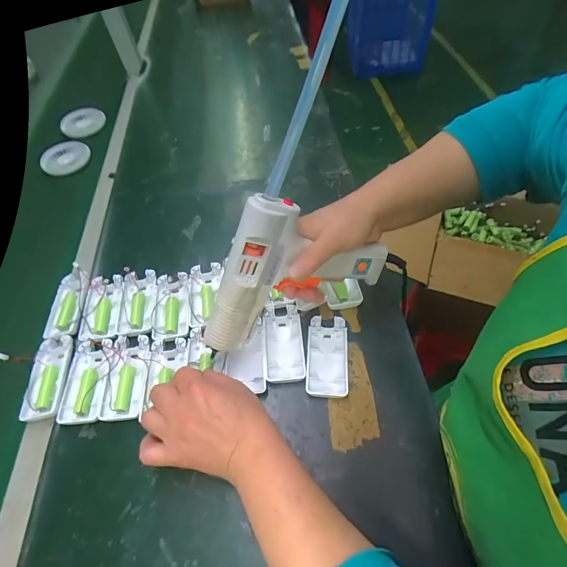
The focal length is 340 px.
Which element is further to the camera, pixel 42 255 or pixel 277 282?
pixel 42 255

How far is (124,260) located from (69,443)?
247mm

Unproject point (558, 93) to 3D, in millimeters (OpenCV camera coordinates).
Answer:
(237, -163, 295)

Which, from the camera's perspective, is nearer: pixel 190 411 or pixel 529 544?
pixel 529 544

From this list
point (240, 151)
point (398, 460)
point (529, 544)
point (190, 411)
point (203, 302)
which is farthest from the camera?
point (240, 151)

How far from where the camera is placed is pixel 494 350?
0.262 metres

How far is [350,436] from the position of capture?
355mm

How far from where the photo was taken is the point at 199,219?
22.42 inches

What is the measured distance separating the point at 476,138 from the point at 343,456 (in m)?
0.344

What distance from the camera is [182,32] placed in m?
1.020

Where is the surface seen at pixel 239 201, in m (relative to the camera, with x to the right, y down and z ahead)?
(-0.072, -0.134, 0.562)

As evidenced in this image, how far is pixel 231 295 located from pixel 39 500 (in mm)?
280

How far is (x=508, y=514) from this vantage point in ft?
0.670

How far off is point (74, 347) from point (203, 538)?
10.33 inches

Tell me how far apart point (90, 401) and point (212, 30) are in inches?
41.83

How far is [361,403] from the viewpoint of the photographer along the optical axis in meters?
0.374

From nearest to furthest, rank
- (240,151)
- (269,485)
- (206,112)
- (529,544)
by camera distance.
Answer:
(529,544)
(269,485)
(240,151)
(206,112)

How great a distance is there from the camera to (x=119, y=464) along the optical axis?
1.161 feet

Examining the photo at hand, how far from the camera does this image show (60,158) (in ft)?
2.213

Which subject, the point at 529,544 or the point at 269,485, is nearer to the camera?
the point at 529,544

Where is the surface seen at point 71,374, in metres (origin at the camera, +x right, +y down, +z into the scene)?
(-0.251, 0.108, 0.406)

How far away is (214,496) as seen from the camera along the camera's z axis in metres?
0.336

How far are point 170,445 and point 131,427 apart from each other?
0.326ft
